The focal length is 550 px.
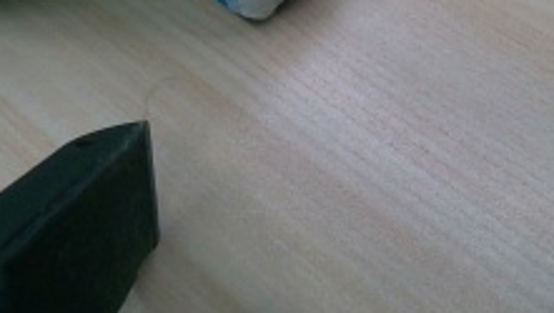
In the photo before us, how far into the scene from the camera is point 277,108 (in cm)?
11.1

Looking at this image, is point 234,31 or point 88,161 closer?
point 88,161

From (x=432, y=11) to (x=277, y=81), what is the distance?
0.124 ft

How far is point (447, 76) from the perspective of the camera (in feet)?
0.357

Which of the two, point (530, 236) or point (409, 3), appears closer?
point (530, 236)

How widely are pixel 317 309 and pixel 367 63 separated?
5.0cm

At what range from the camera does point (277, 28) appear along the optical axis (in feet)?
0.390

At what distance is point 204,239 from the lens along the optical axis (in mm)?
104

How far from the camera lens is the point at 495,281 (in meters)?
0.093

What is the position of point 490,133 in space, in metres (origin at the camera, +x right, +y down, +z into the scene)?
(0.042, -0.004, 0.103)

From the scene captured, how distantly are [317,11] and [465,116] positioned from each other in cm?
4.0

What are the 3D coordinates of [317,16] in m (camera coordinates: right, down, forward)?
(0.009, -0.031, 0.118)

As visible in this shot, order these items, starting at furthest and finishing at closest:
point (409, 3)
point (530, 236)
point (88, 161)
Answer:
point (409, 3), point (530, 236), point (88, 161)

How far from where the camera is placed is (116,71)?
120mm

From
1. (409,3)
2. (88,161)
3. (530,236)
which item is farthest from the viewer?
(409,3)

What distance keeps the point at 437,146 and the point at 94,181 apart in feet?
0.208

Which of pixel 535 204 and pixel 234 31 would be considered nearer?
pixel 535 204

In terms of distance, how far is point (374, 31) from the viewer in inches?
4.54

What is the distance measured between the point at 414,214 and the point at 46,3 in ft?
0.312

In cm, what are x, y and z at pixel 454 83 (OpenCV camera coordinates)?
(3.7, -1.5, 10.8)

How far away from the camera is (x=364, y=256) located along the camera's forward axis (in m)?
0.098

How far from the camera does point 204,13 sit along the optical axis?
123 mm

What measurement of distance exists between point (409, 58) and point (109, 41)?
0.066m
